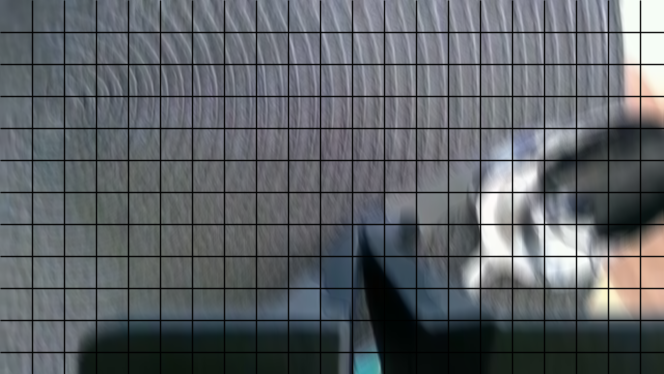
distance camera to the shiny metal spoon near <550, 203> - 10.8 cm.
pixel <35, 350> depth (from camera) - 11.6 cm.
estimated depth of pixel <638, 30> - 10.9 cm.
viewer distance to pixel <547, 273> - 10.8 cm.
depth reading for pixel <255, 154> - 11.2 cm.
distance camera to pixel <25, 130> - 11.3 cm.
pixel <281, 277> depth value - 11.3 cm.
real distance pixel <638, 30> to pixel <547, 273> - 8.5 cm.
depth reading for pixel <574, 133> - 10.5 cm.
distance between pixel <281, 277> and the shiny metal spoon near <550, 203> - 9.1 cm.
